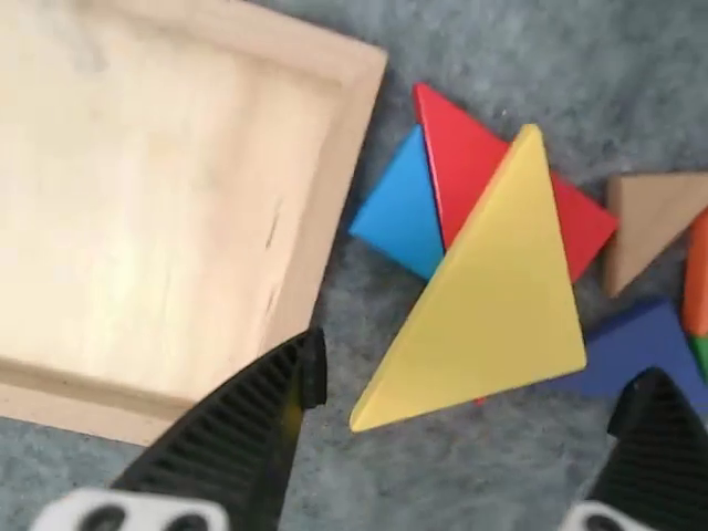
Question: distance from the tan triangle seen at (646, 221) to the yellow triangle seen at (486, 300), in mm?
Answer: approx. 52 millimeters

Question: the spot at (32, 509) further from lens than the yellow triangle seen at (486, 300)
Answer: yes

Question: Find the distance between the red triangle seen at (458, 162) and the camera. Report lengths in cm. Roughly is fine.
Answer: approx. 13 centimeters

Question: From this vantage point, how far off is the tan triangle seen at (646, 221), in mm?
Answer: approx. 140 millimeters

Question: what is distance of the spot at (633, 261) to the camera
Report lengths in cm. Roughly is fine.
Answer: approx. 14 centimeters

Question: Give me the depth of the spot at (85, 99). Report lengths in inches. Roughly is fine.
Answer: approx. 5 inches

